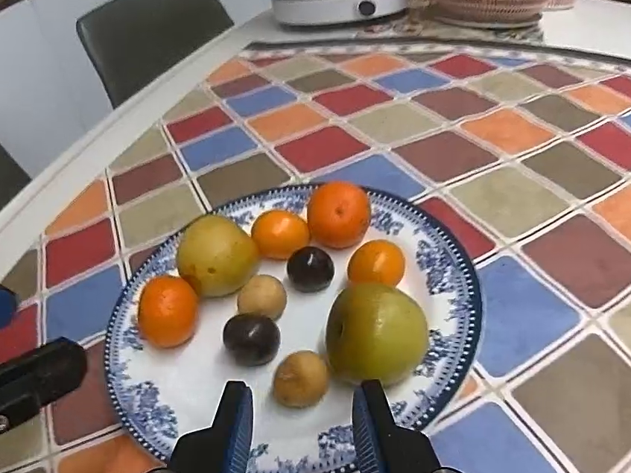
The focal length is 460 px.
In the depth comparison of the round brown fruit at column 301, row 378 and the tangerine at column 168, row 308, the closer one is the round brown fruit.
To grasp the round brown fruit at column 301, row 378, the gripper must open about 2.4 centimetres.
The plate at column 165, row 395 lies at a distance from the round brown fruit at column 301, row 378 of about 8.0 centimetres.
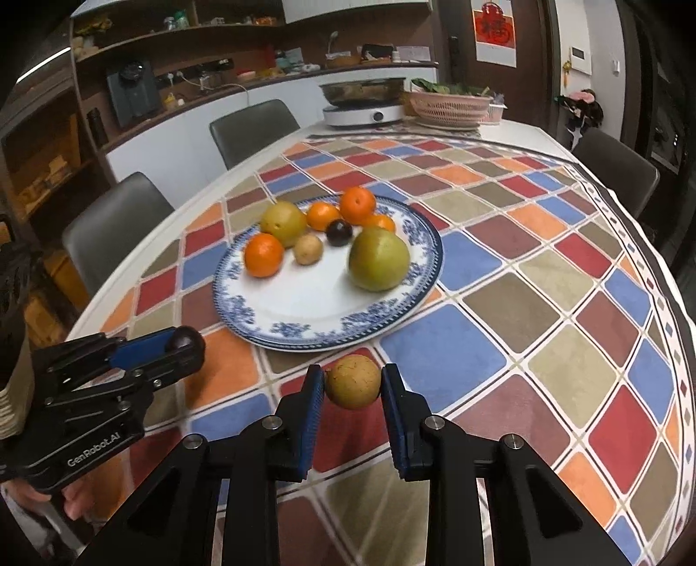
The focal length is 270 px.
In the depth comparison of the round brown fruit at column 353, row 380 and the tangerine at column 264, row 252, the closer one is the round brown fruit.
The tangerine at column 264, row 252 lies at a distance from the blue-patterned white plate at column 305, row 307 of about 6.2 centimetres.
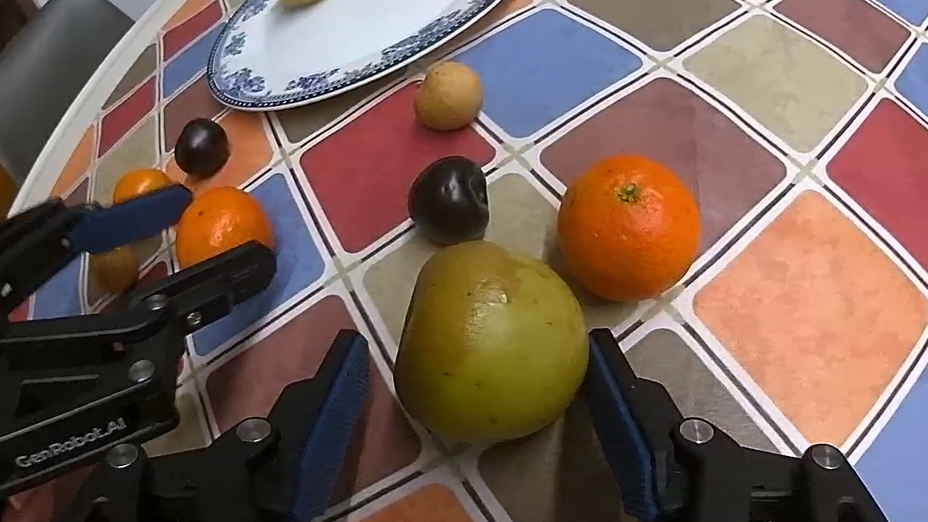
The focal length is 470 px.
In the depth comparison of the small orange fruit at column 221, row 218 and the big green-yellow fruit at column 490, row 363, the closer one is the big green-yellow fruit.
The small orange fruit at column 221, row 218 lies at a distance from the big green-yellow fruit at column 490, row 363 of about 11.3 centimetres.
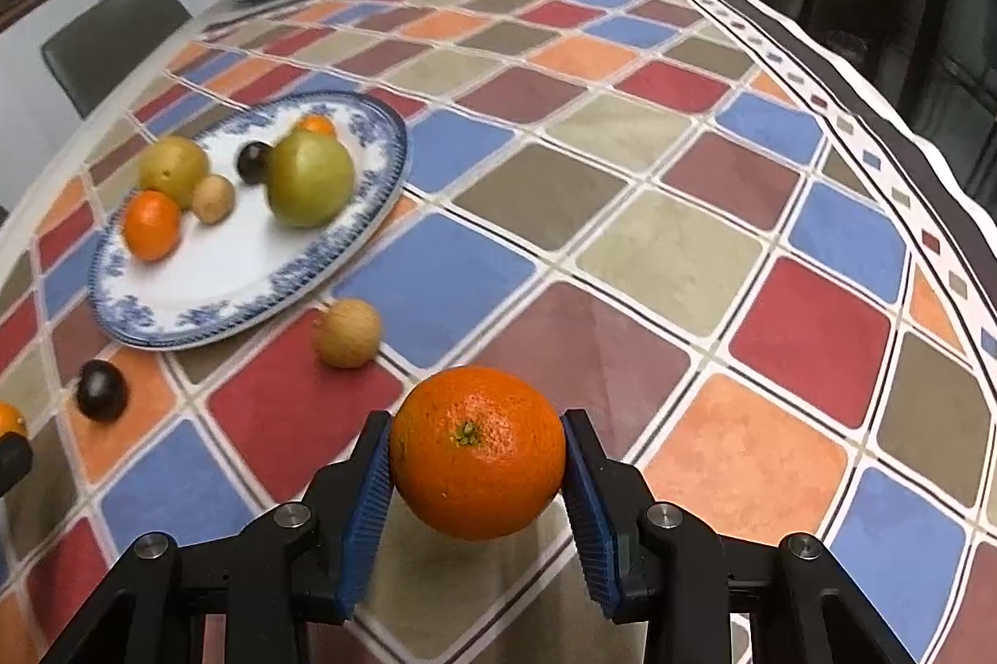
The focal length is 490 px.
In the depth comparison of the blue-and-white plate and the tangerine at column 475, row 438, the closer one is the tangerine.
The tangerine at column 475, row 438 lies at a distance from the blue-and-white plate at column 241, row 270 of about 18.4 centimetres.
